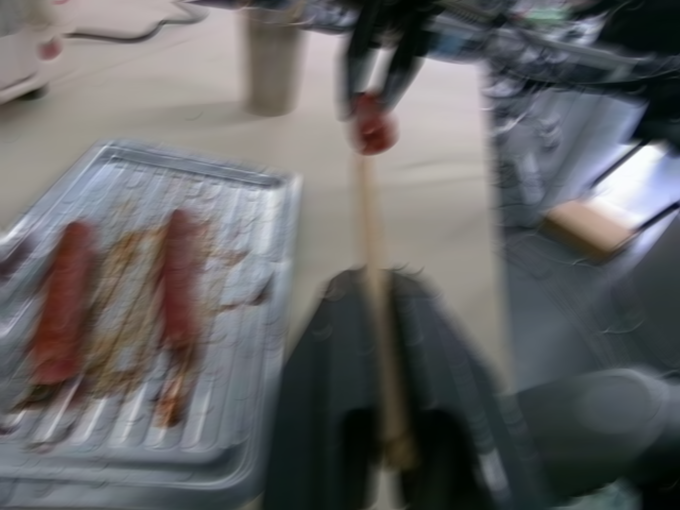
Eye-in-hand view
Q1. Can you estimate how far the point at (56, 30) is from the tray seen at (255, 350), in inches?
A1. 12.6 in

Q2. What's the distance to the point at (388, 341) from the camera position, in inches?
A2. 2.9 in

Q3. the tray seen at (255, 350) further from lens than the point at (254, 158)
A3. no

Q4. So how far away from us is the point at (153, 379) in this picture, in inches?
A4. 6.7 in

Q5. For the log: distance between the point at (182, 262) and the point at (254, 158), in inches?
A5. 5.6 in

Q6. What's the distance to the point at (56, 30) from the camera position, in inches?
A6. 12.8 in

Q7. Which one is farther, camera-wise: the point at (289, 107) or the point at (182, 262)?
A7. the point at (289, 107)

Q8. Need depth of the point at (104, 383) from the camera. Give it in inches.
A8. 6.6 in

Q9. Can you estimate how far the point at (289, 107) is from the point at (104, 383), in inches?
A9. 12.5 in

